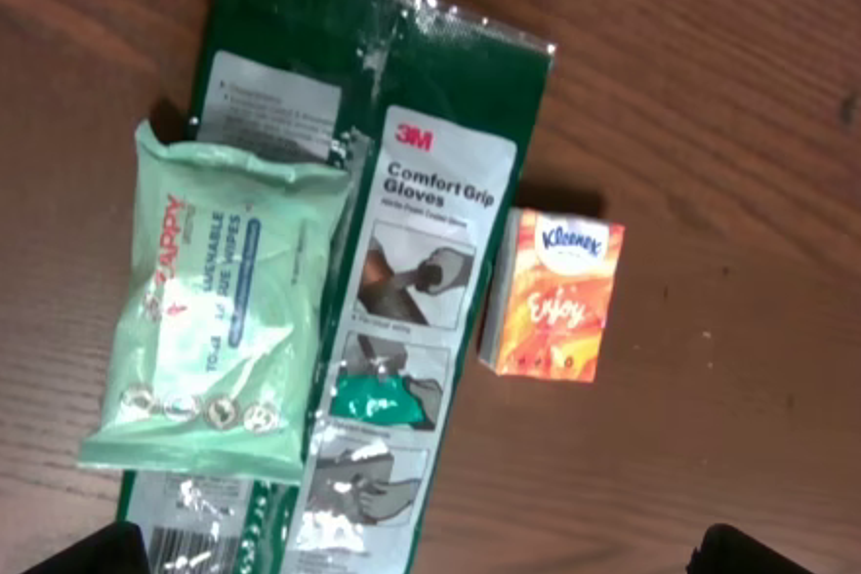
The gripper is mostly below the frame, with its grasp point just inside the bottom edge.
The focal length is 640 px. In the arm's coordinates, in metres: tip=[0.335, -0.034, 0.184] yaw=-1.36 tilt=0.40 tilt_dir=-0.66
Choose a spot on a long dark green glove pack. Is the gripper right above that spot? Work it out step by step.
Long dark green glove pack: at (360, 79)
Going straight down, the gripper lands at: (288, 344)
Error right in the image ~ 0.033 m
Error up in the image ~ 0.101 m
Image right, in the arm's axes = (cos(yaw), sin(yaw)) = (cos(-1.36), sin(-1.36)) = (0.209, -0.978)
Image up, in the arm's axes = (-sin(yaw), cos(yaw)) = (0.978, 0.209)
Move = error right * image right + error up * image up = 0.033 * (0.209, -0.978) + 0.101 * (0.978, 0.209) = (0.106, -0.011) m
New position = tip + move = (0.335, -0.034) + (0.106, -0.011) = (0.441, -0.045) m
Length of the move = sqrt(0.106**2 + (-0.011)**2) = 0.107 m
Lined up (within 0.02 m)? 0.107 >= 0.02, so no
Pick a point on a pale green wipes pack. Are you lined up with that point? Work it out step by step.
Pale green wipes pack: at (239, 211)
Going straight down, the gripper lands at: (288, 344)
Error right in the image ~ -0.017 m
Error up in the image ~ 0.051 m
Image right, in the arm's axes = (cos(yaw), sin(yaw)) = (cos(-1.36), sin(-1.36)) = (0.209, -0.978)
Image up, in the arm's axes = (-sin(yaw), cos(yaw)) = (0.978, 0.209)
Move = error right * image right + error up * image up = -0.017 * (0.209, -0.978) + 0.051 * (0.978, 0.209) = (0.046, 0.027) m
New position = tip + move = (0.335, -0.034) + (0.046, 0.027) = (0.381, -0.007) m
Length of the move = sqrt(0.046**2 + 0.027**2) = 0.053 m
Lined up (within 0.02 m)? 0.053 >= 0.02, so no
